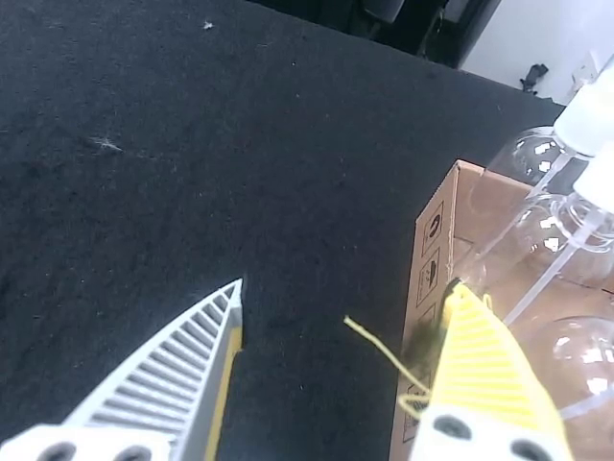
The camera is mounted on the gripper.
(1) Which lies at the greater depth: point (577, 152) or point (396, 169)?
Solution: point (396, 169)
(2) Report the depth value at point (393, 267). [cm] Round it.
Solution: 24 cm
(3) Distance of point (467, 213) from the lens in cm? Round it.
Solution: 24 cm
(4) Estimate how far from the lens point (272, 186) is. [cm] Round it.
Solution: 26 cm
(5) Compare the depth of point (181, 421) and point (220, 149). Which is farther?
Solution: point (220, 149)
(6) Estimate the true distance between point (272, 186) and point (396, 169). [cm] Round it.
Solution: 9 cm
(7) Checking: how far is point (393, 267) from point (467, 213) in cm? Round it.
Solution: 5 cm
